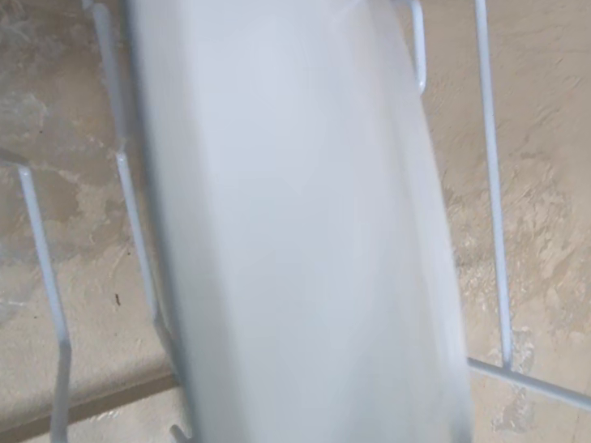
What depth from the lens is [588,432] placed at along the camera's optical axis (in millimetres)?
301

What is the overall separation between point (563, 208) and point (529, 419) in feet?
0.366

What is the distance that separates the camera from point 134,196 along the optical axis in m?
0.207

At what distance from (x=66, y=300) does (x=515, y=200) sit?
20.2 centimetres

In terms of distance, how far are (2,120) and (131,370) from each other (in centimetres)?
8.8

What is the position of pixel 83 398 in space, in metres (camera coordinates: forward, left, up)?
(0.208, 0.071, -0.058)

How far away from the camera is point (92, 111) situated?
0.200m

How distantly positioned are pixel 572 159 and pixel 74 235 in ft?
0.787

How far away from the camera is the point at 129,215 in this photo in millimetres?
207

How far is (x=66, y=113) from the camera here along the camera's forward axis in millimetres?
198

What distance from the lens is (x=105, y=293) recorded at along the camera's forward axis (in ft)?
0.679

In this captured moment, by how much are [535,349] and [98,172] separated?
0.226m

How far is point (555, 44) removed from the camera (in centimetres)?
26.6

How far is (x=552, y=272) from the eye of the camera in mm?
280

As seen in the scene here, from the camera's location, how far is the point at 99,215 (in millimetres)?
204

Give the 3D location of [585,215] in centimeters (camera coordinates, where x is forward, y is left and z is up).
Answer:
(28.5, -16.5, 0.4)

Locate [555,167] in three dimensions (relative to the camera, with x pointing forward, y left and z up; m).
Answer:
(0.274, -0.141, 0.028)
